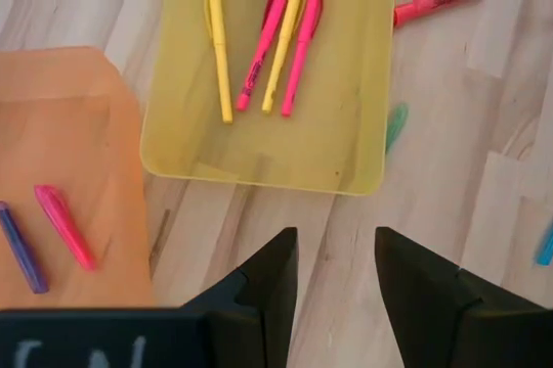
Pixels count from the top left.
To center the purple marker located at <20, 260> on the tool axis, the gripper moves 25.7 centimeters to the left and 9.9 centimeters down.
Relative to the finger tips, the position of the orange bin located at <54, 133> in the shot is higher.
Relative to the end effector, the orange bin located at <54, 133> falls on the left.
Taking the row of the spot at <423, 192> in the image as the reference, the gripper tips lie below it.
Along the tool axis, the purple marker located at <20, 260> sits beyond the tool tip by 14.5 centimeters.
